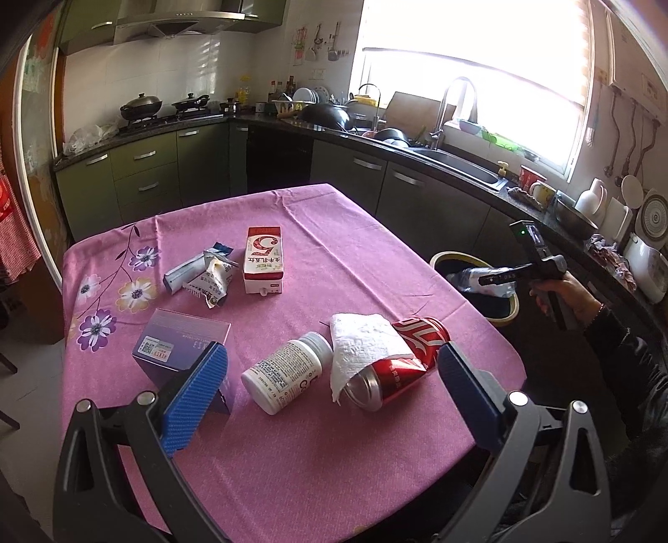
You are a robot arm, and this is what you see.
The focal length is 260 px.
Camera distance of the sink?
1015 mm
Distance from the white pill bottle at (283, 376) to the crushed red can at (401, 376)?
98 mm
which one closer to camera, the red-and-white milk carton or the bin?
The red-and-white milk carton
The pink tablecloth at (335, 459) to the paper towel at (364, 341), how far?
112 mm
Find the true width of the red-and-white milk carton.
52 mm
How far into the scene is the paper towel, counting from the camera?
217 mm
